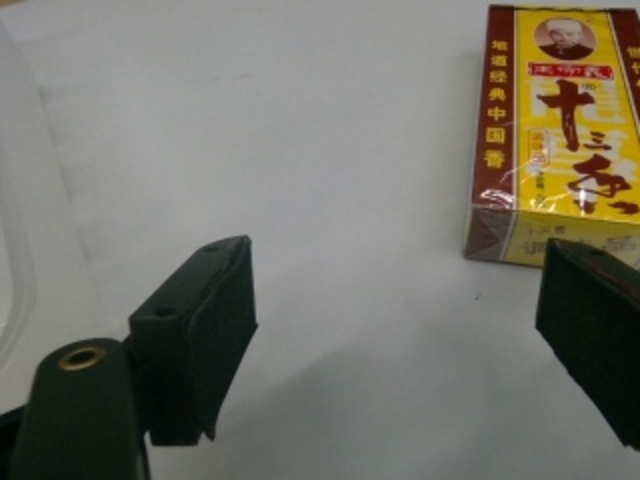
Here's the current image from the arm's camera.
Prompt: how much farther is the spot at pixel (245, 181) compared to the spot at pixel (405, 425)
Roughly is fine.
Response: 6 centimeters, approximately.

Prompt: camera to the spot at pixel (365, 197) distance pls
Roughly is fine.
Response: Its depth is about 15 centimeters.

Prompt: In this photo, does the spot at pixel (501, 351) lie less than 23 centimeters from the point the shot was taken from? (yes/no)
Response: yes

